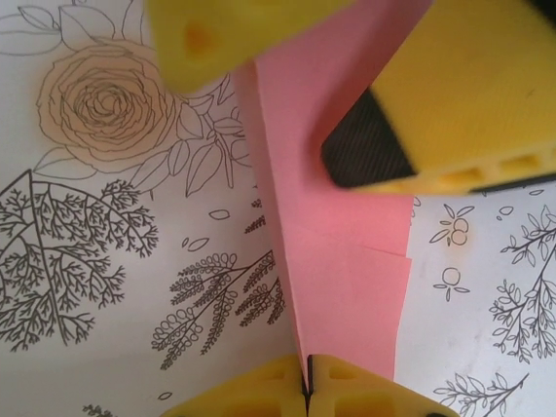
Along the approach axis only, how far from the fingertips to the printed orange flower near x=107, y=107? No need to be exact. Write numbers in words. Forty-five millimetres.
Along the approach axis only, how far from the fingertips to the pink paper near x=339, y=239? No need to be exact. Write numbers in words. Thirty millimetres.
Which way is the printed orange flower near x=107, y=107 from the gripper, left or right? Left.
